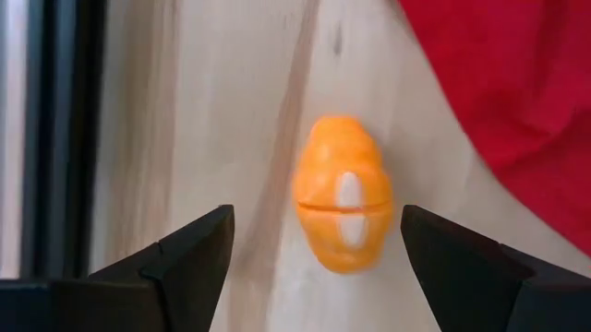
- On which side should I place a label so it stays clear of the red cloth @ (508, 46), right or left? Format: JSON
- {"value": "left"}
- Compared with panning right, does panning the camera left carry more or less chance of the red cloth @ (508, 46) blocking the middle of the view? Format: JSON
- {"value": "less"}
